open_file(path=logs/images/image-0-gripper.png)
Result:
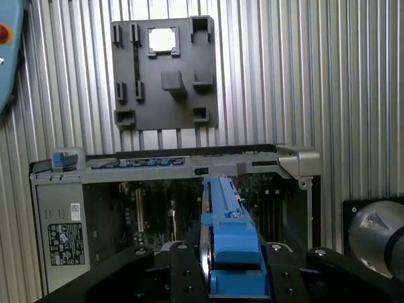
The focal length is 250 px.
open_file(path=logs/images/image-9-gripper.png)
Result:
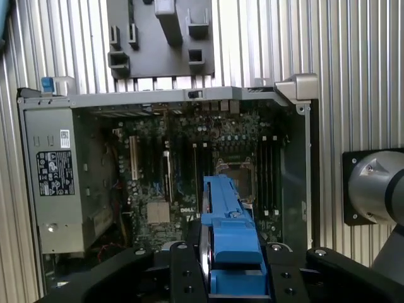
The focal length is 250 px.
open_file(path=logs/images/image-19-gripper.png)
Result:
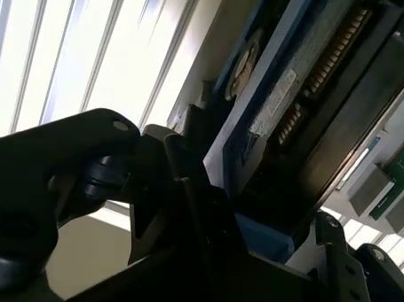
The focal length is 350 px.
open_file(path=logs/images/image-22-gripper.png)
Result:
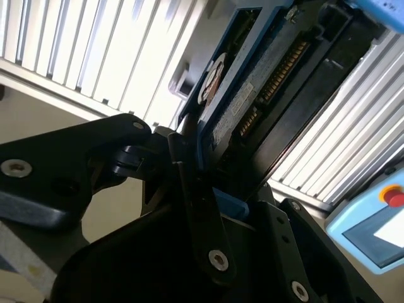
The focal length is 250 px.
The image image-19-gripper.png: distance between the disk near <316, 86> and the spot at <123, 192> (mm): 59
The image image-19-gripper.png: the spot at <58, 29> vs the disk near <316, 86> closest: disk near <316, 86>
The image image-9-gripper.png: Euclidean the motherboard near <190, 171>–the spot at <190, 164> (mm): 15
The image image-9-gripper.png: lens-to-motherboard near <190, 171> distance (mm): 492
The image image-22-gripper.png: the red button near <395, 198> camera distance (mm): 393
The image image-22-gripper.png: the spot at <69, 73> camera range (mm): 345
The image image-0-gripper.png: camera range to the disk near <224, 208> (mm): 136
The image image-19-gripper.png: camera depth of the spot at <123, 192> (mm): 99
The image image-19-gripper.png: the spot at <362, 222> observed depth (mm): 270
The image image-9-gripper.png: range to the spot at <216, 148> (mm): 489
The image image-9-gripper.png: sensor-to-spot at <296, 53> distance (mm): 498
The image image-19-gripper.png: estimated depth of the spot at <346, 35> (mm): 76
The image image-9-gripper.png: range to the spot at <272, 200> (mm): 498
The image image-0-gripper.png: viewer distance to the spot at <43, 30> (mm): 496
